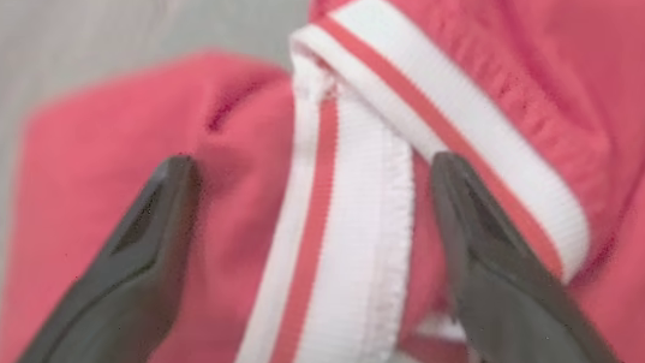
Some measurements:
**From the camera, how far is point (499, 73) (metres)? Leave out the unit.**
0.094

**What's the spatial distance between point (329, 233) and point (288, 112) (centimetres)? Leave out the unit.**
2.1

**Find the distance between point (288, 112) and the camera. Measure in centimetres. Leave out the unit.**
9.3

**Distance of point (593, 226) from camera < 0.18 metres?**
yes

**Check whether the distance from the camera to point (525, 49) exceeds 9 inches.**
no

